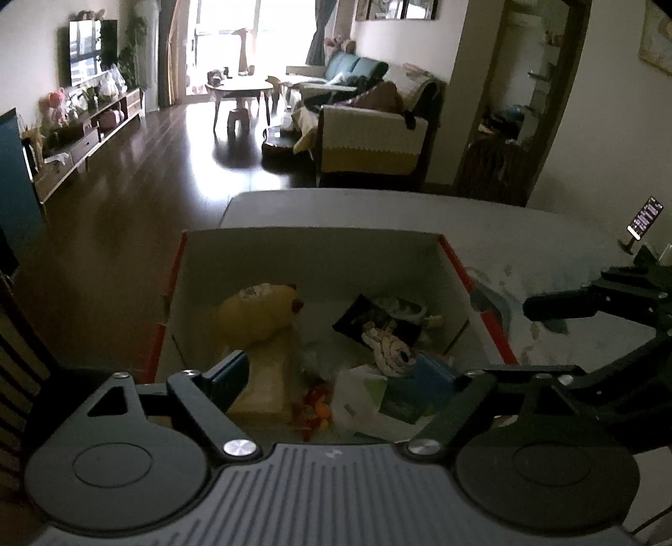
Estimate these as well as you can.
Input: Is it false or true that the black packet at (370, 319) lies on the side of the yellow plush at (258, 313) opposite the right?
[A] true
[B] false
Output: B
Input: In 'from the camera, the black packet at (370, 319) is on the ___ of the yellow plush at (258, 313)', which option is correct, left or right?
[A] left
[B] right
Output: B
